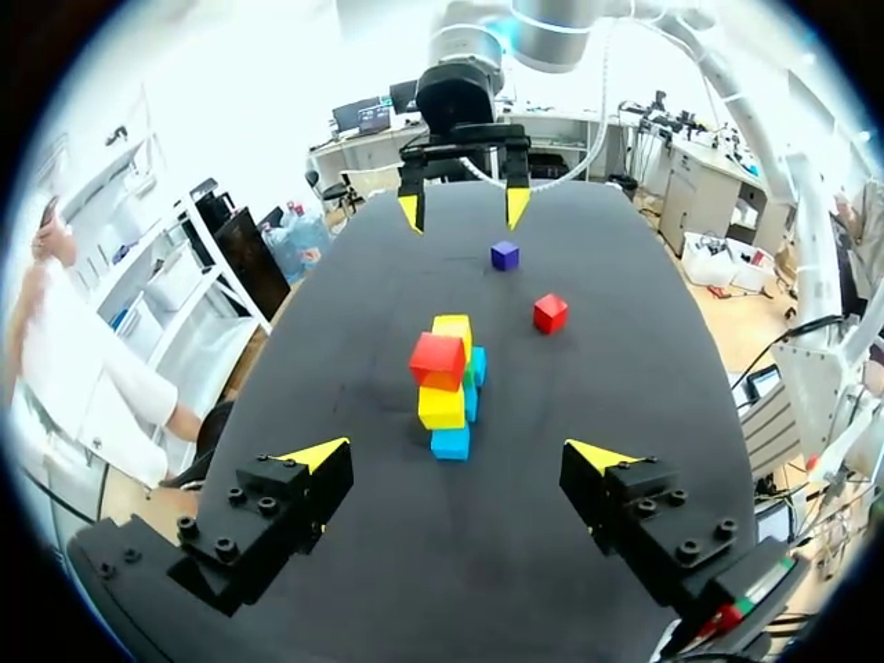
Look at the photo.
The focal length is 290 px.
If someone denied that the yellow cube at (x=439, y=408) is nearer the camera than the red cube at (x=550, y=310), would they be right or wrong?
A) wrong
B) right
A)
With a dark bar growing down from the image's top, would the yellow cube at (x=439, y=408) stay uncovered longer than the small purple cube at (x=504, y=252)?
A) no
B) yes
B)
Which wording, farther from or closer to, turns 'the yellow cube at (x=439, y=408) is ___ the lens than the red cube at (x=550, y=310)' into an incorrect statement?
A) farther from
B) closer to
A)
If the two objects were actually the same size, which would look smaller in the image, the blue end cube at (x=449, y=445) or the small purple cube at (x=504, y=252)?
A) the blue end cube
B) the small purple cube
B)
